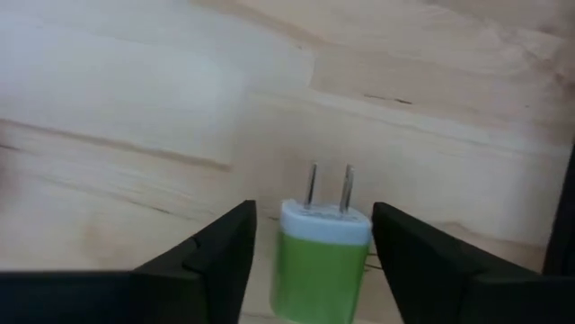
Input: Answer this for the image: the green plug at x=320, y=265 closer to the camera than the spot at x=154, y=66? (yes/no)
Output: yes
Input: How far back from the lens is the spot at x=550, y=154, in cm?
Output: about 12.1 cm
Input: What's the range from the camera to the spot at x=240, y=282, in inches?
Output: about 3.3 in
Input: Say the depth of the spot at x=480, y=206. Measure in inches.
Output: about 4.7 in
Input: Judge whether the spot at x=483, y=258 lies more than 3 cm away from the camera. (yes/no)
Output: yes
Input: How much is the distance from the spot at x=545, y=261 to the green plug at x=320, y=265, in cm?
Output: about 10.7 cm
